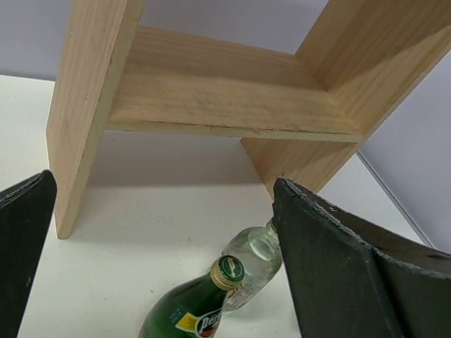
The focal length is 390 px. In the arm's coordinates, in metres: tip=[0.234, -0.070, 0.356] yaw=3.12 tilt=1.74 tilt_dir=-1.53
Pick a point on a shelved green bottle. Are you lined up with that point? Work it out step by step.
Shelved green bottle: at (180, 325)
Where the gripper would land, going straight down: below the picture
Error right in the picture ≈ 0.100 m
Error up in the picture ≈ 0.062 m
Picture right, in the arm's axes = (cos(yaw), sin(yaw)) = (cos(3.12), sin(3.12)) = (-1.000, 0.022)
Picture up, in the arm's axes = (-sin(yaw), cos(yaw)) = (-0.022, -1.000)
Move = error right × picture right + error up × picture up = 0.100 × (-1.000, 0.022) + 0.062 × (-0.022, -1.000) = (-0.101, -0.060) m
Target = tip + move = (0.234, -0.070) + (-0.101, -0.060) = (0.133, -0.130) m
Length of the move = √((-0.101)² + (-0.060)²) = 0.117 m
Lined up (within 0.02 m)? 0.117 ≥ 0.02, so no
